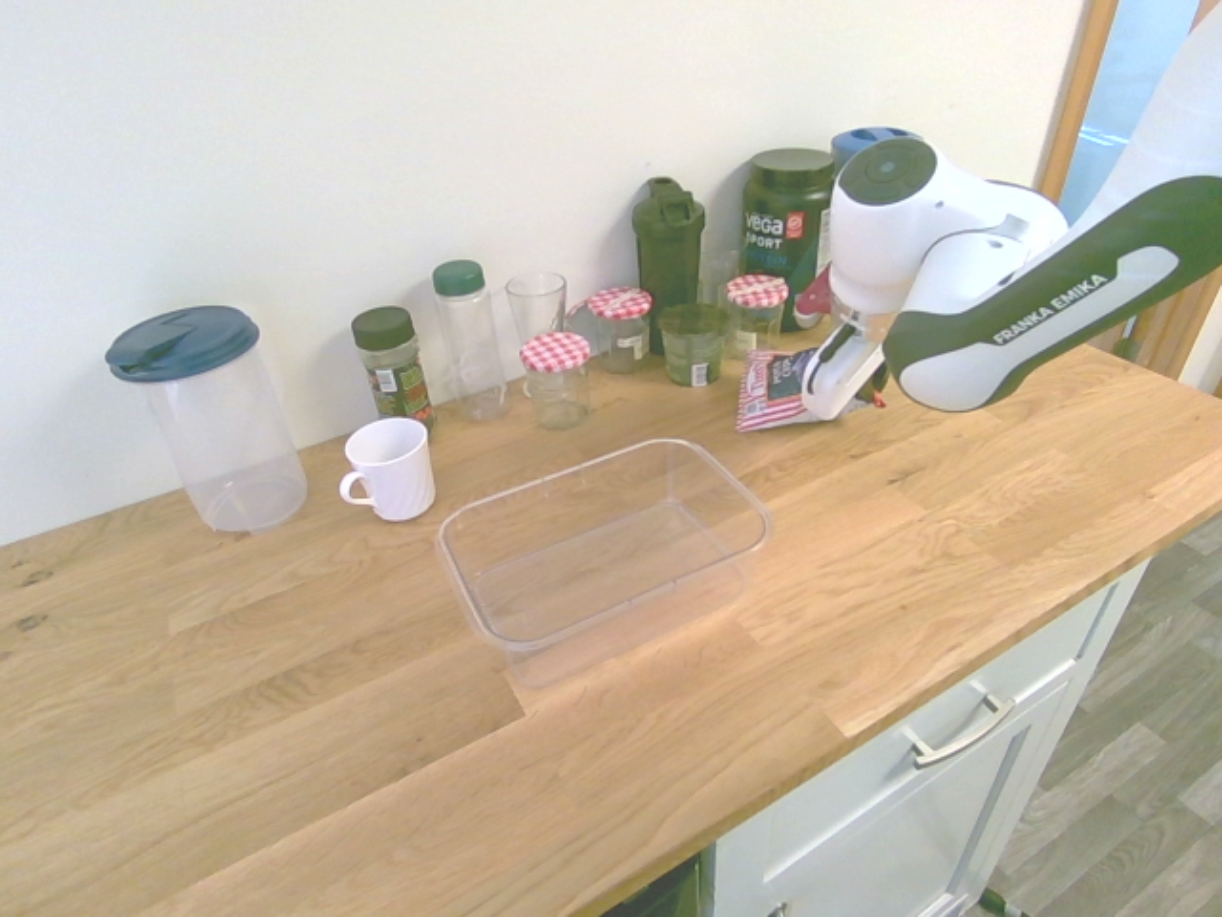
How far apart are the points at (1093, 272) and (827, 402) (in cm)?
30.7
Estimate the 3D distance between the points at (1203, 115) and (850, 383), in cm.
38.4
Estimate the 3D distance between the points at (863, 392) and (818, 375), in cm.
13.7
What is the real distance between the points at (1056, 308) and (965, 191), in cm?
13.8
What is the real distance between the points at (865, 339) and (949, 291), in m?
0.15
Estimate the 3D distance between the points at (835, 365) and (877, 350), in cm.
6.9
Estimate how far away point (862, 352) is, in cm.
70.2
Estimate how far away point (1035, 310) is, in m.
0.46
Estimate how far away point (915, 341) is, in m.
0.53
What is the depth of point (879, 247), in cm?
57.5
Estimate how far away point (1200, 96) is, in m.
0.36
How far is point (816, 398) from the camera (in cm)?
71.9
